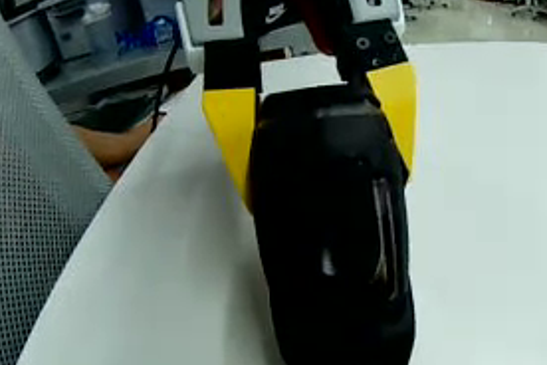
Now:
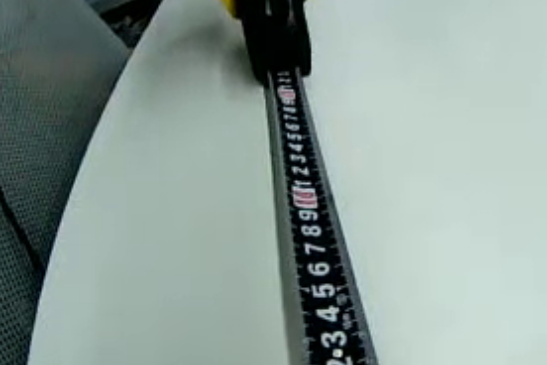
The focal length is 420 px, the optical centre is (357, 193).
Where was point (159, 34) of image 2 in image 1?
[156, 162]
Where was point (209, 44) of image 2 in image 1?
[216, 218]
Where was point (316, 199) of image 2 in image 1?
out of view
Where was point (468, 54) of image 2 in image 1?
out of view
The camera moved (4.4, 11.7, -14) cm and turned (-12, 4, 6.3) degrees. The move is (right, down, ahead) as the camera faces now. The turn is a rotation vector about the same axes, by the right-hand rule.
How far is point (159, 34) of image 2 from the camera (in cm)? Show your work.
Match in image 1: (156, 162)
Lens distortion: too large to triangulate
Depth ≈ 41.0 cm
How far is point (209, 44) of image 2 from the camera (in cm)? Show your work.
Match in image 1: (216, 218)
Lens distortion: too large to triangulate
Depth ≈ 36.1 cm
